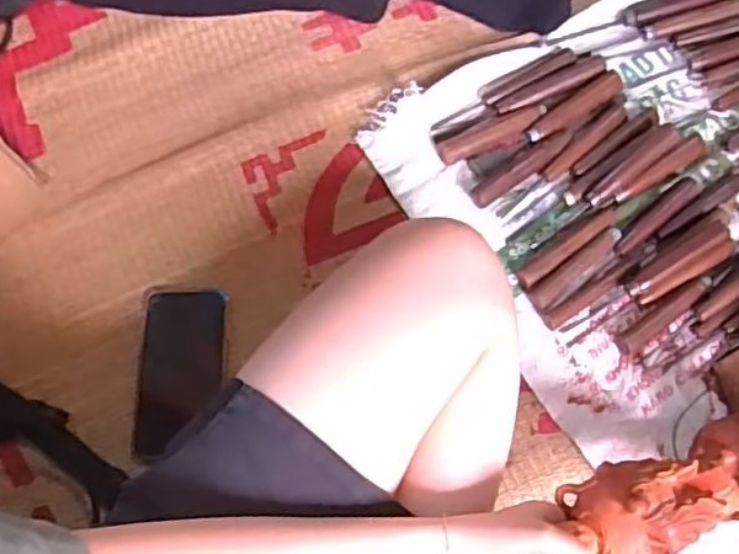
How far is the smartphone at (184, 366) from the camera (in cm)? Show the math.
Opposite edges: (166, 290), (153, 458)
Real size across the view ≈ 15.9 cm
Size in the image = √((166 - 153)² + (458 - 290)²) = 169 px
Focal length ≈ 710 px
Depth = focal length · real size / size in the image = 710 · 15.9 / 169 = 66.8 cm
